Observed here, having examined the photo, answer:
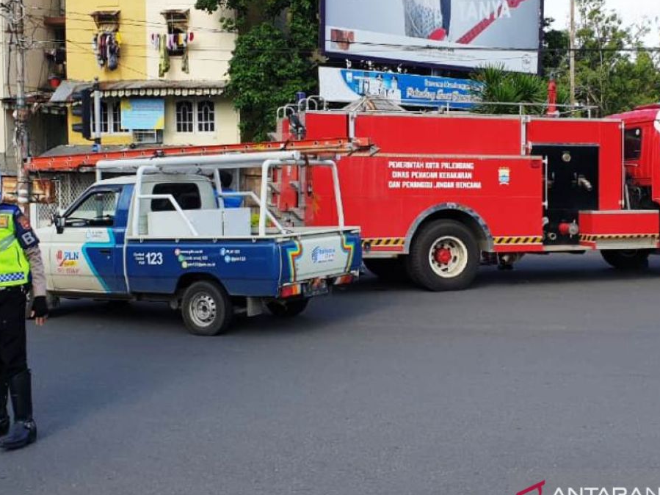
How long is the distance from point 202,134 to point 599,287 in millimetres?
21209

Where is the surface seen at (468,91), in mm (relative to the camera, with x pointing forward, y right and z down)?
(27929, 4646, -5253)

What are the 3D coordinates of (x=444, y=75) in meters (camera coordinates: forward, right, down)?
(29.38, 4.05, -6.09)

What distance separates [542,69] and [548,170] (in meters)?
19.3

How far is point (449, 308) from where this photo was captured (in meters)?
10.6

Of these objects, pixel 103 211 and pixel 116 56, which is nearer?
pixel 103 211

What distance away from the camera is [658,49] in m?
29.8

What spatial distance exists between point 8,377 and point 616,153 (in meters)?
10.2

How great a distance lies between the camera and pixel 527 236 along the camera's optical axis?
1235 cm

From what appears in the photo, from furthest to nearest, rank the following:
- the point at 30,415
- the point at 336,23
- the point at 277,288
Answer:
the point at 336,23 → the point at 277,288 → the point at 30,415

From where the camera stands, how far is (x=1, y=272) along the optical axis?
17.1ft

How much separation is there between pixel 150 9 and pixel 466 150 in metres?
21.9

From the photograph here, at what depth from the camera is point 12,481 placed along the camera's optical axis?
4.72 meters

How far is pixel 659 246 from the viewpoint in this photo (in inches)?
514

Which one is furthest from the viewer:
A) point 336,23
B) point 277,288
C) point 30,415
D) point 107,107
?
point 107,107

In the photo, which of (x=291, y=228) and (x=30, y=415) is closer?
(x=30, y=415)

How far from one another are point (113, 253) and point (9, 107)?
26324 millimetres

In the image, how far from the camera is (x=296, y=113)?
11.9 m

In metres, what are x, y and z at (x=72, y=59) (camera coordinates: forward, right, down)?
(32.13, -9.75, -7.14)

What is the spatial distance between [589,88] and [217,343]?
1106 inches

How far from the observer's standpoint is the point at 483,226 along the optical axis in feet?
39.9

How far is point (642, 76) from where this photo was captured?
3305 centimetres

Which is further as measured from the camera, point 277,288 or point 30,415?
point 277,288
